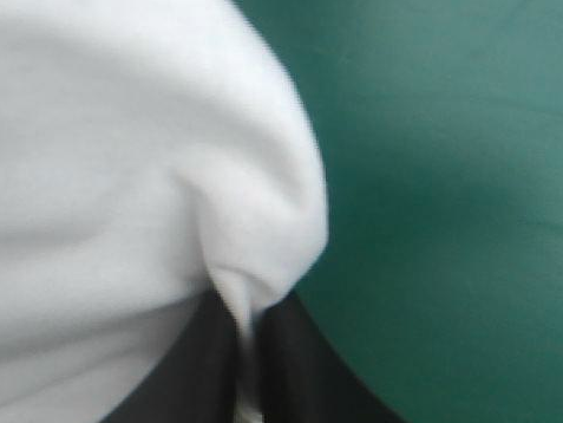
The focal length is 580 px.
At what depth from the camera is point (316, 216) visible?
0.344 feet

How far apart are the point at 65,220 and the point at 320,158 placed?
0.159 ft

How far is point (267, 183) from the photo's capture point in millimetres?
103

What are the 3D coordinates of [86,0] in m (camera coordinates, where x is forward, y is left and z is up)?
(0.089, 0.031, 0.033)

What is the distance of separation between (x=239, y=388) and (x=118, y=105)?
61 mm

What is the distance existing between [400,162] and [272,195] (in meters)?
0.023

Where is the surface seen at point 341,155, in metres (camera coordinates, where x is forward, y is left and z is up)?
(0.099, -0.010, 0.010)

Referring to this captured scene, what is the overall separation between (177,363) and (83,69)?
0.163 feet

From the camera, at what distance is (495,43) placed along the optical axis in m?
0.089

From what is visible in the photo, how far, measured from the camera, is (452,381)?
0.390 ft

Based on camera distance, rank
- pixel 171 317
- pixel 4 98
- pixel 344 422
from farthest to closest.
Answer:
pixel 171 317, pixel 4 98, pixel 344 422

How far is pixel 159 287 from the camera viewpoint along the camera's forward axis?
11.5 cm

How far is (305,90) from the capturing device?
3.72 inches

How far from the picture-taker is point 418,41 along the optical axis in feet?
0.291

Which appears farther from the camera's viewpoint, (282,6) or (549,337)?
(549,337)

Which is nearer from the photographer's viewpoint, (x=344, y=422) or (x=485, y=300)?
(x=344, y=422)

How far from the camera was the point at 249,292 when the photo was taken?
11.0 cm

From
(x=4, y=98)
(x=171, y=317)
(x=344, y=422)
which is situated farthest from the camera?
(x=171, y=317)

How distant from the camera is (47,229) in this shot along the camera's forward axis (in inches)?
4.23

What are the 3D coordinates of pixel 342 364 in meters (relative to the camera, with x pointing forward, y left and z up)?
(0.091, -0.009, -0.023)

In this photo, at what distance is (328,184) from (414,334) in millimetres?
35

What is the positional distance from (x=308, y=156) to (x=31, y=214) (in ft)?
0.170

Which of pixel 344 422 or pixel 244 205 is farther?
pixel 244 205
